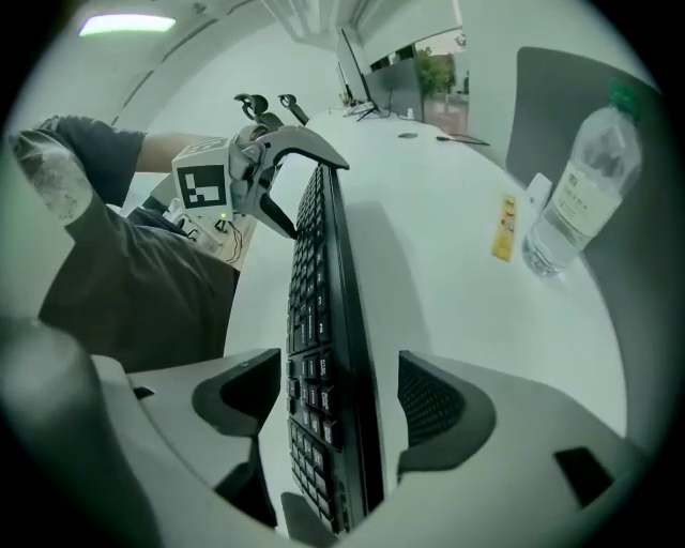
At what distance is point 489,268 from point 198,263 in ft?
1.996

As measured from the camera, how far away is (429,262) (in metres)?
0.192

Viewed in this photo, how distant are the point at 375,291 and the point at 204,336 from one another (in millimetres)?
384

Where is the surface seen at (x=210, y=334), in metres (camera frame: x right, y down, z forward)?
(-0.307, 0.143, 0.304)

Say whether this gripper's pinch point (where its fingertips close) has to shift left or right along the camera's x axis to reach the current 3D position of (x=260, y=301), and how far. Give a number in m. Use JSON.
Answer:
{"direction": "left", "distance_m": 0.126}

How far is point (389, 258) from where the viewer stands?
8.47 inches

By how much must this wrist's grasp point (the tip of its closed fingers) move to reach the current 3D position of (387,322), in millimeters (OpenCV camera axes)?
(59, 3, 68)

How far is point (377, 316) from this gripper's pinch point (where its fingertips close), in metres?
0.090

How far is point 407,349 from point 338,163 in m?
0.229

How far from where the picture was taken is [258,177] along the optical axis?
170 millimetres

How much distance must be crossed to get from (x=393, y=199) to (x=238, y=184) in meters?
0.245

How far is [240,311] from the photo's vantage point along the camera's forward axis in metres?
0.252

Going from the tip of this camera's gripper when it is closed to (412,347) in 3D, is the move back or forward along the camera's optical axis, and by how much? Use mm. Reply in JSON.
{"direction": "forward", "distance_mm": 46}

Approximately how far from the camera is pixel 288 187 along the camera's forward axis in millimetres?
438

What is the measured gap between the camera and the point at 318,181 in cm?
19.7

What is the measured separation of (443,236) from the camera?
0.668ft

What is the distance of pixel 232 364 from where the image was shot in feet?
0.233

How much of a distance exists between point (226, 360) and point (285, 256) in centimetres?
22.3

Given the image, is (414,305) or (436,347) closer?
(436,347)

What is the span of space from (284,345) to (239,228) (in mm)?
2625

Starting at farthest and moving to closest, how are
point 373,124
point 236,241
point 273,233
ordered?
point 236,241, point 373,124, point 273,233

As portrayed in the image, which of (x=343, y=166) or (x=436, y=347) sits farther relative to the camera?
(x=343, y=166)

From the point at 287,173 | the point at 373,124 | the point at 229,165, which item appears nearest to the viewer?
the point at 229,165

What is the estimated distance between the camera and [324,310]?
123 millimetres

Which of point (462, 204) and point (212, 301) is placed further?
point (212, 301)

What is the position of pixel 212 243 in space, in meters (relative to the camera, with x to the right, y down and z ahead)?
(-2.028, -0.468, 2.125)

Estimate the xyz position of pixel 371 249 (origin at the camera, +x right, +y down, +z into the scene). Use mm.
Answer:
(44, -34, 231)
